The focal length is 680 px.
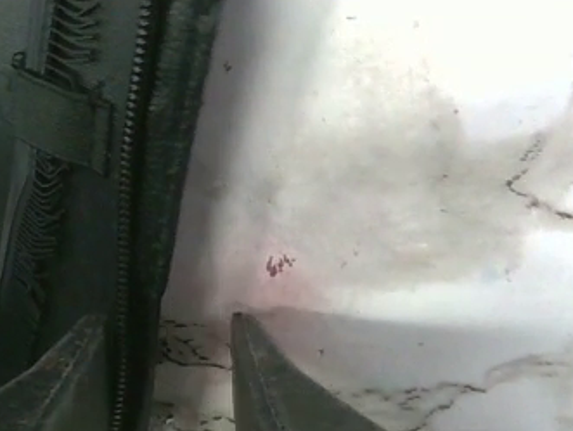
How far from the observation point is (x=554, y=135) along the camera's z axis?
124 millimetres

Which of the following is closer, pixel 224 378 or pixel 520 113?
pixel 520 113

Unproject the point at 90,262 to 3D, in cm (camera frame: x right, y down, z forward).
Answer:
(-4.5, 1.1, 15.2)

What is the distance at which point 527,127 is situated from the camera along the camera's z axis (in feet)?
0.411

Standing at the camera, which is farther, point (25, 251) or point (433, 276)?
point (25, 251)

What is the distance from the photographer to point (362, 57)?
0.136m

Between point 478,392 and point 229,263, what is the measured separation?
60 millimetres

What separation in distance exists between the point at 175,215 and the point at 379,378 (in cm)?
5.5

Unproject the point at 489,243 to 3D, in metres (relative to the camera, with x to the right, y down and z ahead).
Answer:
(0.037, 0.005, 0.131)

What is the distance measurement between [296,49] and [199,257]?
5.3 centimetres

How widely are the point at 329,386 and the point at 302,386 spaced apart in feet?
0.179

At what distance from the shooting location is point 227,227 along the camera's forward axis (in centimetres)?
15.7

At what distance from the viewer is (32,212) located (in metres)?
0.157

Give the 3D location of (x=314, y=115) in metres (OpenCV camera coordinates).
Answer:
(0.005, -0.021, 0.143)

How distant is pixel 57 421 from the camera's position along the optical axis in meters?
0.086

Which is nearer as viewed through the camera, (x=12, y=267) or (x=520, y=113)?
(x=520, y=113)

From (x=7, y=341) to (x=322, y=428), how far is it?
0.121 metres

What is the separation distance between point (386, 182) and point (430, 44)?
0.089 ft

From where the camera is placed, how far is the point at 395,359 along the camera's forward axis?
0.144 m

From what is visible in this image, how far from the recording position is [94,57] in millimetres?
136

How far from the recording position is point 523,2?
12.2 centimetres
